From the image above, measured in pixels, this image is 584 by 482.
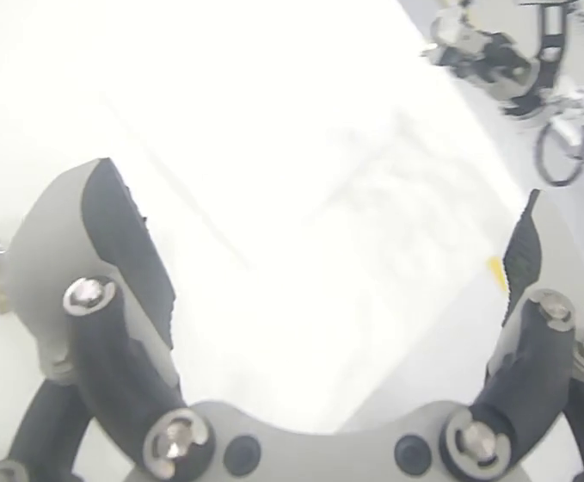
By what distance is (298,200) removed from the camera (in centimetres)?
41.1

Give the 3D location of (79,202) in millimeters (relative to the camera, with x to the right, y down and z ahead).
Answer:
(-45, -8, 91)

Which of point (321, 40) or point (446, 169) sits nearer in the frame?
point (321, 40)

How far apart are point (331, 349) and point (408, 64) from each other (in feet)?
1.678

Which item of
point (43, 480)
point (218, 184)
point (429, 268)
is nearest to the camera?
point (43, 480)

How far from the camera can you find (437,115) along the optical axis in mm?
641

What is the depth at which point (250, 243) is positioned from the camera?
368 millimetres

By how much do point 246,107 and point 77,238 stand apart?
360 millimetres

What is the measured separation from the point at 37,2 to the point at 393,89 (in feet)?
1.500

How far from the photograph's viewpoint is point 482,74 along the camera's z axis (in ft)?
1.229

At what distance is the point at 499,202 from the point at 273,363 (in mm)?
493

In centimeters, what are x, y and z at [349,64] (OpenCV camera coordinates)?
(8.1, -25.2, 55.7)

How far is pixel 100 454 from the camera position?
266mm

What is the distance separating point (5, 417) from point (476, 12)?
11.095ft

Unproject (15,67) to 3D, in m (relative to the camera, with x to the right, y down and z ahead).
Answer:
(-0.213, -0.132, 0.313)

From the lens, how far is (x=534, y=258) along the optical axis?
0.098m

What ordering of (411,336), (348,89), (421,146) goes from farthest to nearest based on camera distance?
1. (421,146)
2. (348,89)
3. (411,336)

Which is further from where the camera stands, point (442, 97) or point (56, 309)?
point (442, 97)

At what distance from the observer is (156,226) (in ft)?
1.084

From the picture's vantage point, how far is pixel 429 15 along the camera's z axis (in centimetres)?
259.7

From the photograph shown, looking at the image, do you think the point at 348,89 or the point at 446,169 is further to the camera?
the point at 446,169

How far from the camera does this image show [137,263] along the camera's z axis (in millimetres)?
98

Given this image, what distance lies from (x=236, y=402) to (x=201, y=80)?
29.1 cm
